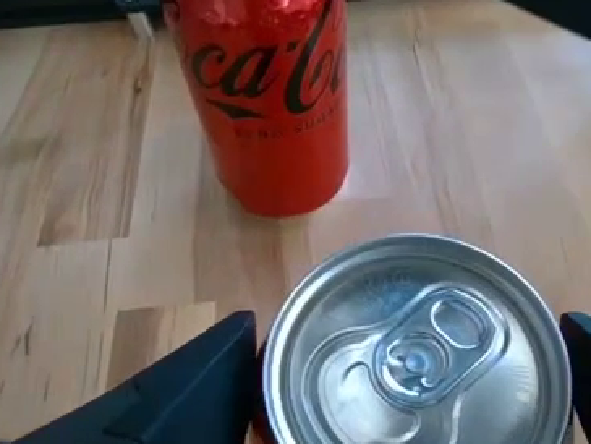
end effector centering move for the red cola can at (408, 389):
Left 4 millimeters, down 3 millimeters.
